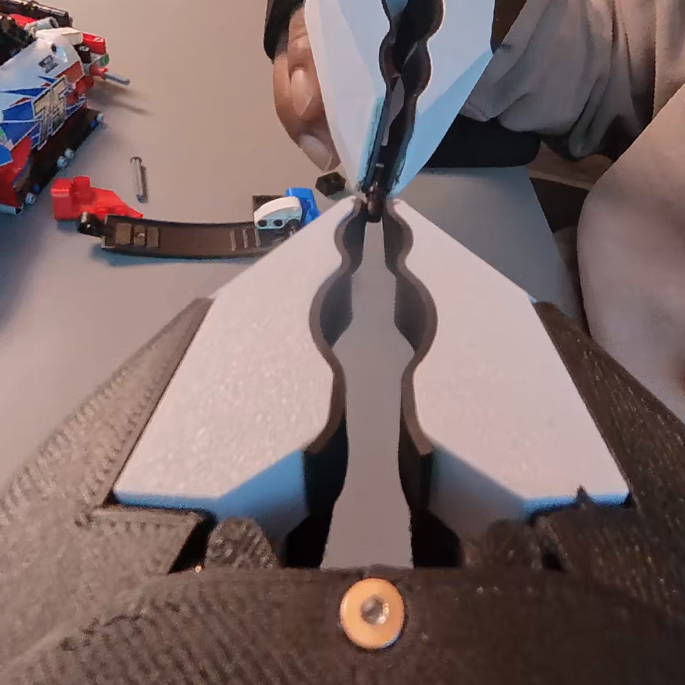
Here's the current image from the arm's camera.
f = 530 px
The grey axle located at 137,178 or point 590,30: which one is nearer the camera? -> grey axle located at 137,178
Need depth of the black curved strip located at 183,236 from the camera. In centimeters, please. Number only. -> 26.6
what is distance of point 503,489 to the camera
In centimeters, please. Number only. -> 6.8
